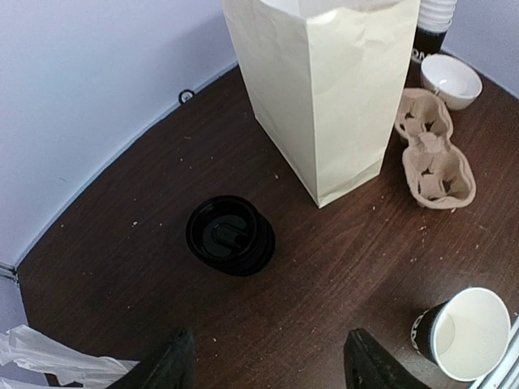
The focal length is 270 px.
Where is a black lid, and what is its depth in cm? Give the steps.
Pixel: (229, 237)
Opposite edges: (199, 205), (261, 267)
Span in the image = sqrt((261 - 199)^2 + (267 - 205)^2) = 88 px
Actual span: about 10.7 cm
Distance = focal length * actual span / span in the image = 270 * 10.7 / 88 = 32.8 cm
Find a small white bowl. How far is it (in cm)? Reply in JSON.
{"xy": [448, 77], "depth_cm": 39.9}
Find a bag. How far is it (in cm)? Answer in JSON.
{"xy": [325, 62], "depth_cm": 17.3}
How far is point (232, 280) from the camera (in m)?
0.358
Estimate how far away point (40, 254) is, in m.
0.455
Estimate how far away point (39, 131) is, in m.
0.380
